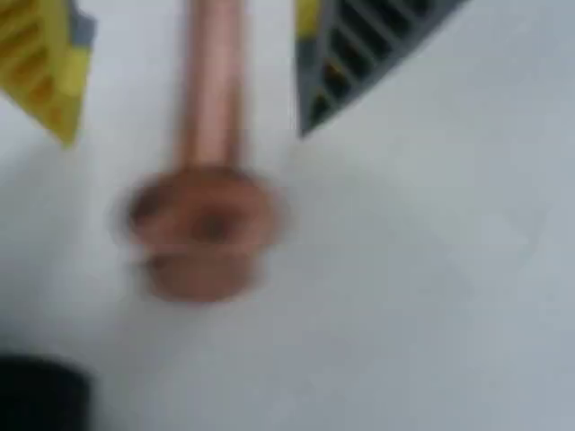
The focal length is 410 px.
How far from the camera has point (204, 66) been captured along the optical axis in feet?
0.349

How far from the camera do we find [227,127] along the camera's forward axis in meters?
0.112

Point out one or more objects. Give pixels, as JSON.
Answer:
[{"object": "copper bolt", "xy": [207, 216]}]

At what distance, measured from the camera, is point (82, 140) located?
117mm

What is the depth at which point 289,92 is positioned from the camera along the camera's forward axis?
110 millimetres

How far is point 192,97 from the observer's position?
0.109 m
